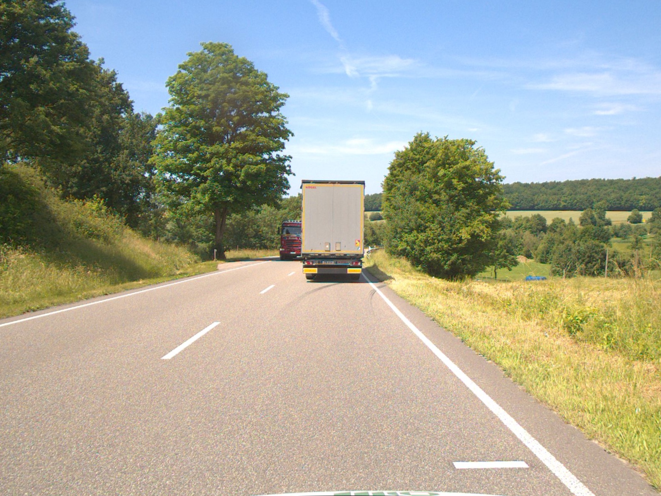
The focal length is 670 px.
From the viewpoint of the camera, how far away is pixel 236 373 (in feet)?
26.1

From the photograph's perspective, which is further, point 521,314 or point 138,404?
point 521,314

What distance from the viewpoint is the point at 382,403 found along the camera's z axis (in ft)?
21.1

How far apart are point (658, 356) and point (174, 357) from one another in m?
6.28

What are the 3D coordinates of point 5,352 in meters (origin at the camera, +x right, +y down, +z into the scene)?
(-4.46, 1.36, 9.30)

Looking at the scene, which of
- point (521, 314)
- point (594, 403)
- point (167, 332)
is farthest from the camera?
point (521, 314)

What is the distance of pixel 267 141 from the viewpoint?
189 feet

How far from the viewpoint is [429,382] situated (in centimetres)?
734

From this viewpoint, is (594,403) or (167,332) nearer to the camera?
(594,403)

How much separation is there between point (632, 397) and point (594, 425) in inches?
36.3

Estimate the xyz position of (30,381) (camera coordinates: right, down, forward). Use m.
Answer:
(-3.29, 1.39, 7.42)

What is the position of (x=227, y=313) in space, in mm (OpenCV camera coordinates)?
(-2252, 1349, 14622)

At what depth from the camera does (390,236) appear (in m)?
55.2

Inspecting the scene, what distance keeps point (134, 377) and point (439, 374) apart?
3482 millimetres

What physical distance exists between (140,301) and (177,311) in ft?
10.2

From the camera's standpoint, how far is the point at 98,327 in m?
12.1

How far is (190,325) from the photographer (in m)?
12.5

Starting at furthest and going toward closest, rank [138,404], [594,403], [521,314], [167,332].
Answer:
[521,314] > [167,332] > [138,404] > [594,403]

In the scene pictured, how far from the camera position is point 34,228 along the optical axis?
92.3 feet

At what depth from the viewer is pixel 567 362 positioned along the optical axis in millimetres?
8084

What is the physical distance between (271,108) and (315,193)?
35043 mm

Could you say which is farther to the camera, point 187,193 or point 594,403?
point 187,193

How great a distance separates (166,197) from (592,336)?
5387 cm
